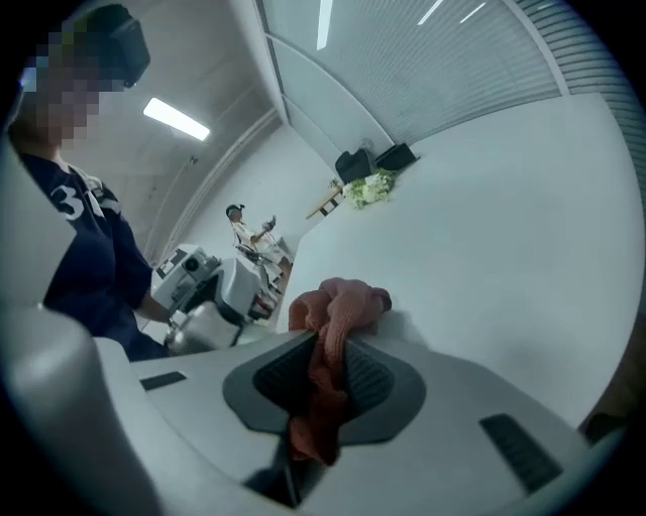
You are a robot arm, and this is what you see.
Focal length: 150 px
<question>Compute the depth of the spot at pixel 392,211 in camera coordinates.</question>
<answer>It's 32.6 cm away.</answer>
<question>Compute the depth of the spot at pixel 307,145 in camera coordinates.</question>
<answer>It's 279.7 cm away.</answer>
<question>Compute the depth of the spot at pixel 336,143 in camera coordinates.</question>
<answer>It's 179.3 cm away.</answer>
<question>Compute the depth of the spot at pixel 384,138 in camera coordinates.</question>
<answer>It's 101.6 cm away.</answer>
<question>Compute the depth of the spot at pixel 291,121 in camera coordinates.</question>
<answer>It's 230.3 cm away.</answer>
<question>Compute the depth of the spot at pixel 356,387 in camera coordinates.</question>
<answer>It's 7.3 cm away.</answer>
